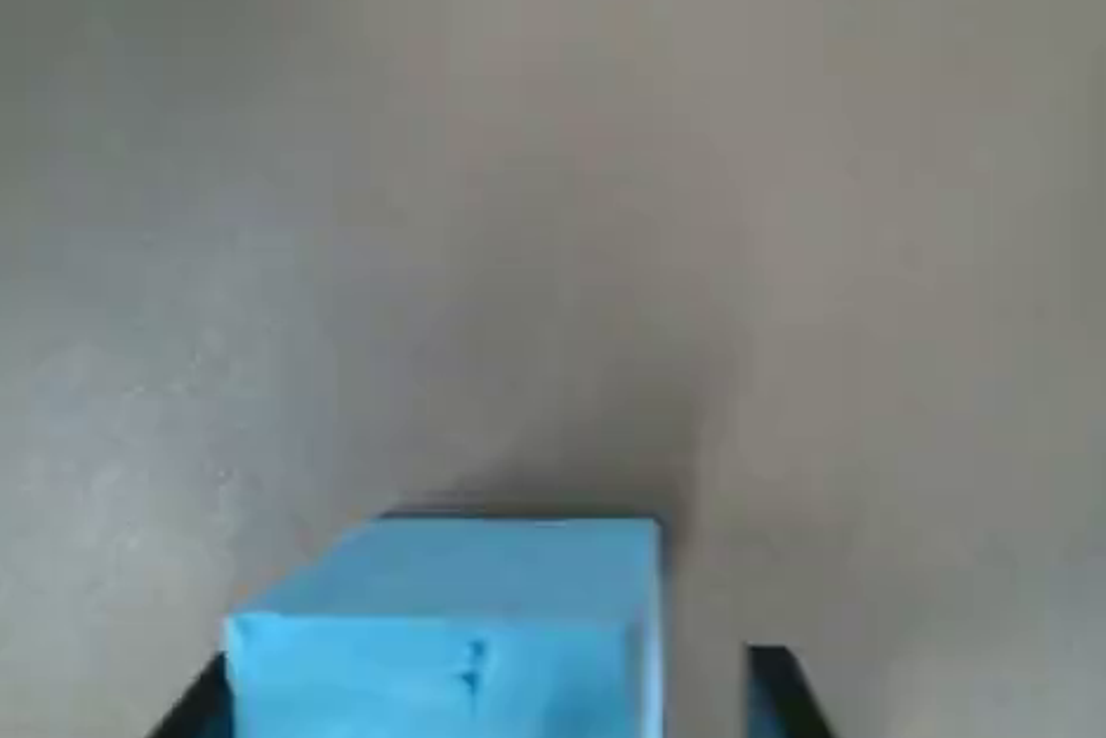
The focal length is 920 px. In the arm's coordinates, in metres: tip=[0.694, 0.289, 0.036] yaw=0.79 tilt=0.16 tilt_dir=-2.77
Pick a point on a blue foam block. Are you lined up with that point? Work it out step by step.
Blue foam block: pixel (453, 717)
Spot straight below the gripper: (511, 663)
Error right in the image ≈ -0.002 m
Error up in the image ≈ 0.005 m, ignoring height (the point only appears below the landing spot because of the viewpoint)
Image right, in the arm's axes = (cos(yaw), sin(yaw)) = (cos(0.79), sin(0.79)) = (0.704, 0.710)
Image up, in the arm's axes = (-sin(yaw), cos(yaw)) = (-0.710, 0.704)
Move = error right × image right + error up × image up = -0.002 × (0.704, 0.710) + 0.005 × (-0.710, 0.704) = (-0.005, 0.002) m
New position = tip + move = (0.694, 0.289) + (-0.005, 0.002) = (0.689, 0.291) m
Distance to move = √((-0.005)² + 0.002²) = 0.005 m
Lined up (within 0.02 m)? 0.005 < 0.02, so yes
